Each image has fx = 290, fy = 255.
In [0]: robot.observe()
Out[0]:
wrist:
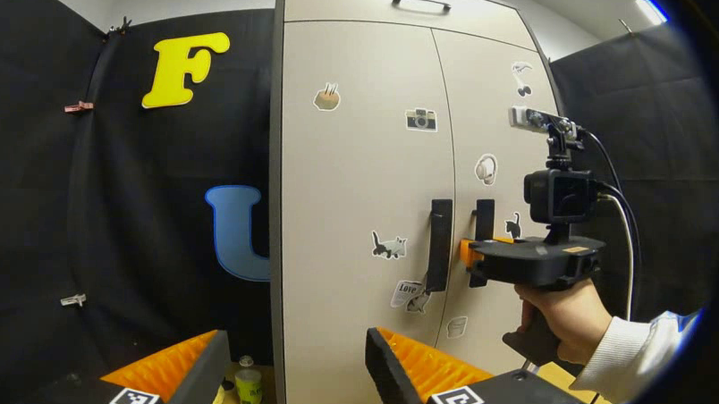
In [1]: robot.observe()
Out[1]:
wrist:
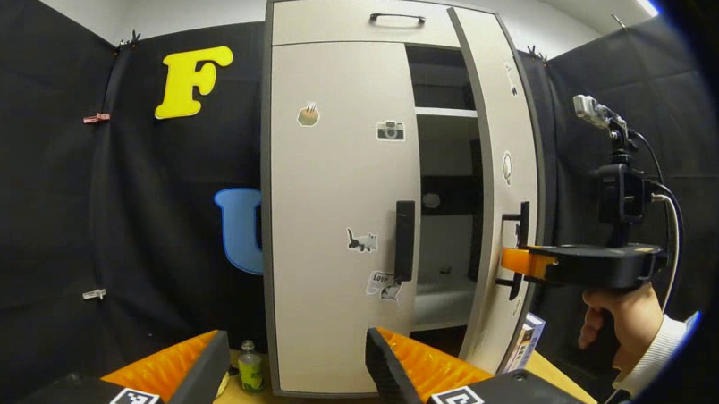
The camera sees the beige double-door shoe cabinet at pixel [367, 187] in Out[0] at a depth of 40.6 centimeters.
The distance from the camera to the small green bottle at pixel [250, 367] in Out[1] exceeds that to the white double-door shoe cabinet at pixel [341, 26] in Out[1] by 11.8 centimeters.
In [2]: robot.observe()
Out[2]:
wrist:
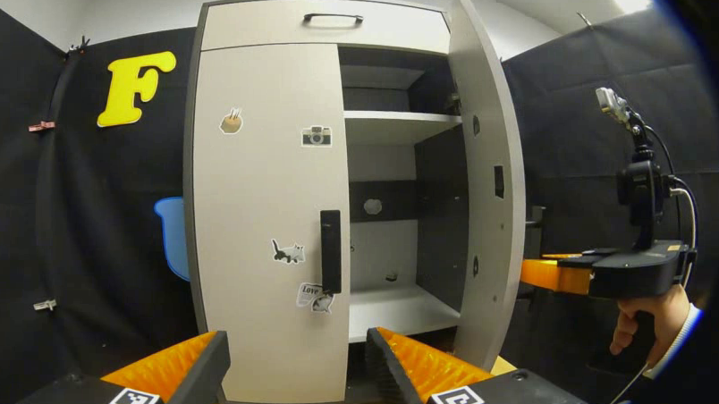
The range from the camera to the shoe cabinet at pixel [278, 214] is 44.0 centimeters.
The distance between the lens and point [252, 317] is 43.8 centimeters.
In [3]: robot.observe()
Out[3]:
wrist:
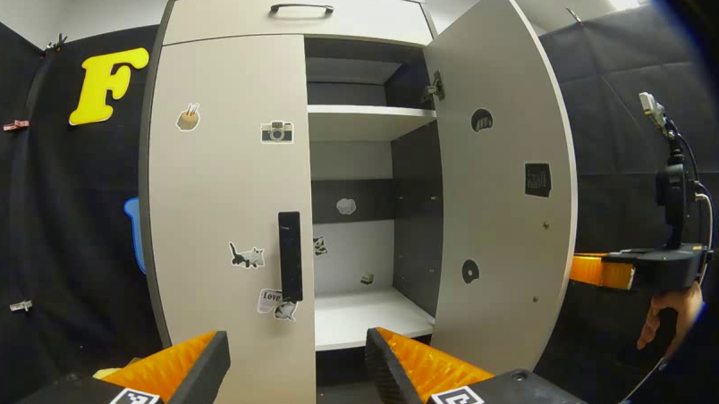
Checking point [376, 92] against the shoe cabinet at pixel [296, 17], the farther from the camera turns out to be point [376, 92].
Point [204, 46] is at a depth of 37.0 centimeters.
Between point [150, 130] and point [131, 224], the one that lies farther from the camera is point [131, 224].
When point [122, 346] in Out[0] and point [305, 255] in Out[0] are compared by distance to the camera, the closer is point [305, 255] in Out[0].
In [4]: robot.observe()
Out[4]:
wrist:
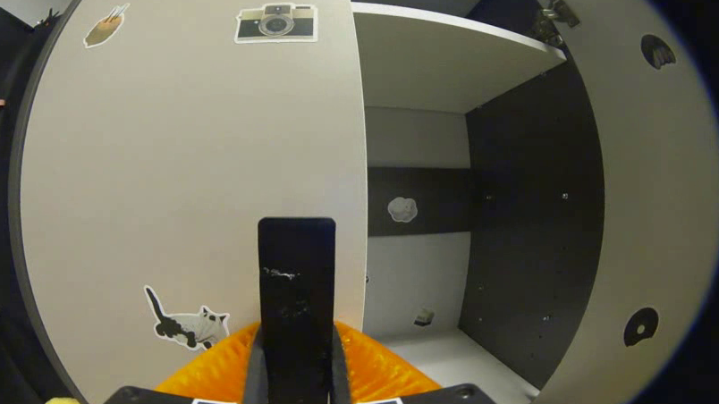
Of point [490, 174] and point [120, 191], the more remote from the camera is point [490, 174].
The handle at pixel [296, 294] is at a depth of 11.0 centimeters.
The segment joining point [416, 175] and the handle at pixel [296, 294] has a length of 39.1 centimeters.
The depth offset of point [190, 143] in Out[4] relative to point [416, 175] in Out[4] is -33.9 centimeters.
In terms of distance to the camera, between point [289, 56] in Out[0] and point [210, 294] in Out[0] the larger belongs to point [210, 294] in Out[0].
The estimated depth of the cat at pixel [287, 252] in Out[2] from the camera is 44.6 centimeters.
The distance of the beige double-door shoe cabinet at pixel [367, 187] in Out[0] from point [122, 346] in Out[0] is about 102.1 centimeters.
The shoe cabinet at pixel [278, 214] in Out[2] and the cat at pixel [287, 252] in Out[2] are 7.2 centimeters apart.
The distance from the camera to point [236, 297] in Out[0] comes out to 75.0 centimeters.
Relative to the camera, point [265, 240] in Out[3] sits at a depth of 40.6 centimeters.
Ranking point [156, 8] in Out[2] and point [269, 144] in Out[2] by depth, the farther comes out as point [156, 8] in Out[2].
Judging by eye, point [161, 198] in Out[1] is 77.3 centimeters from the camera.
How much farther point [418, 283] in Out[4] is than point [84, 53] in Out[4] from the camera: 37.3 centimeters.
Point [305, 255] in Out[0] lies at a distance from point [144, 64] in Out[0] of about 88.0 centimeters.
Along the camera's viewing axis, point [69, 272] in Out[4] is 11.2 centimeters out.
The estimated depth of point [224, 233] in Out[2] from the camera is 42.0 centimeters.
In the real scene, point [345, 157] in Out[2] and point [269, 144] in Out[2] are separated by 12.4 centimeters, point to point.
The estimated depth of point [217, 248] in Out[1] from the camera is 82.1 centimeters.
